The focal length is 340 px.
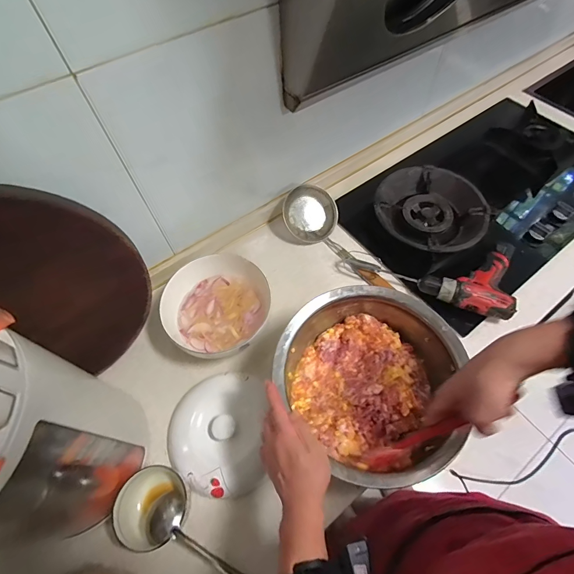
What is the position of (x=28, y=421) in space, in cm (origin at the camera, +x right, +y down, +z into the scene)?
(-24.9, 13.0, 34.6)

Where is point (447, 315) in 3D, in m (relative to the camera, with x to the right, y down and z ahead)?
(0.345, 0.062, 0.720)

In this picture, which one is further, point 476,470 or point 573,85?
point 573,85

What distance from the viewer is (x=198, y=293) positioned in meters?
0.715

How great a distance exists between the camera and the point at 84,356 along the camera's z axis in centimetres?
56.8

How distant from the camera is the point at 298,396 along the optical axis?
0.572m

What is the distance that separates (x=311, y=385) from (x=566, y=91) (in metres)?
1.547

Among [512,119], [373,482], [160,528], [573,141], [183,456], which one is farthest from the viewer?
[512,119]

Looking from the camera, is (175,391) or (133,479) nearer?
(133,479)

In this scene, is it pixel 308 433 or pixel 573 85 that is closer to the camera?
pixel 308 433

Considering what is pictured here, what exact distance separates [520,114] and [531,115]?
0.043 meters

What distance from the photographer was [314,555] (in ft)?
1.160

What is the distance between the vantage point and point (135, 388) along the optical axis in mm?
650

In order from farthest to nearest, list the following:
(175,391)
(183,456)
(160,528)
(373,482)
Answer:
1. (175,391)
2. (183,456)
3. (160,528)
4. (373,482)

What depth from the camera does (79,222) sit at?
1.582 feet

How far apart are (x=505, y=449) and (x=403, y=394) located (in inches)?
31.67

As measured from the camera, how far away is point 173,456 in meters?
0.581

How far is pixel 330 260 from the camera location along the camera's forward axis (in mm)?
787

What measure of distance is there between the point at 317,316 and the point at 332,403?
15.7 centimetres

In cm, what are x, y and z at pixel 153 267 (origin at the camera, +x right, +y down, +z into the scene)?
(-27.7, -4.1, 73.1)

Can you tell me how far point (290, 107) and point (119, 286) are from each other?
0.434 meters

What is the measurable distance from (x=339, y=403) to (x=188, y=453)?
26.2 centimetres

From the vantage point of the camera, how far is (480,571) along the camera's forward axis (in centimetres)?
25.7
